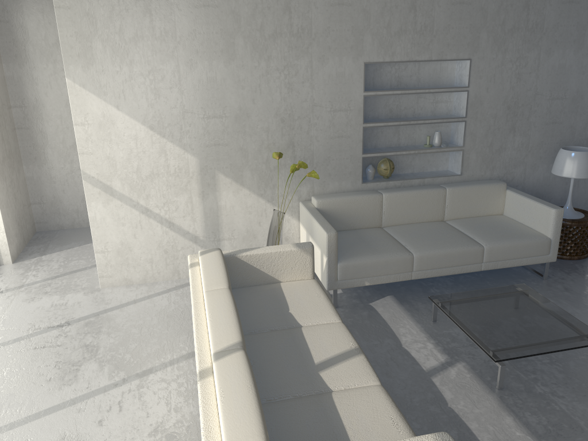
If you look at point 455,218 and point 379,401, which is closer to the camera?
point 379,401

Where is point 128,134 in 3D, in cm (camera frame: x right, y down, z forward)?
(-123, -64, 379)

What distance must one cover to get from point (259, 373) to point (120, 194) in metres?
2.14

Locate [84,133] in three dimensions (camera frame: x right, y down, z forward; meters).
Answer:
(-1.53, -0.63, 3.71)

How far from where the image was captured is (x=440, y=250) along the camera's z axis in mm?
3728

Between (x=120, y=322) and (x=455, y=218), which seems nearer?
(x=120, y=322)

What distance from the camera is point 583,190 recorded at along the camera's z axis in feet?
15.9

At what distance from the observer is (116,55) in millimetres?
3602

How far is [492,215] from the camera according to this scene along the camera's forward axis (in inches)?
174

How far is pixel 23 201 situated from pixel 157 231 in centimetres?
197

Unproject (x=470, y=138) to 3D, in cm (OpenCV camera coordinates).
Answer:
(153, -71, 442)

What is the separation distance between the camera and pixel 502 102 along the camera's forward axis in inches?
173

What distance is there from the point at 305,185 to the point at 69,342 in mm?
2099

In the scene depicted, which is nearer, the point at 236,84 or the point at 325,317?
the point at 325,317

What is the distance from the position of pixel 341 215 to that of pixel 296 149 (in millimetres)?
646

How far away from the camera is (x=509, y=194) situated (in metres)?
4.36

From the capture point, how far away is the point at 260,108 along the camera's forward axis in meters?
3.94

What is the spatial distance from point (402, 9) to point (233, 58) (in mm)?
1365

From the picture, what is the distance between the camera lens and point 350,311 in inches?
144

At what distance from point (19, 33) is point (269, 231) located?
3235 millimetres

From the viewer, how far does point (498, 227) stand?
411cm

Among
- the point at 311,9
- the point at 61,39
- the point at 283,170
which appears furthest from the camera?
the point at 283,170

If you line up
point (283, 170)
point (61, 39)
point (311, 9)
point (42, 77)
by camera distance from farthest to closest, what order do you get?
1. point (42, 77)
2. point (283, 170)
3. point (311, 9)
4. point (61, 39)
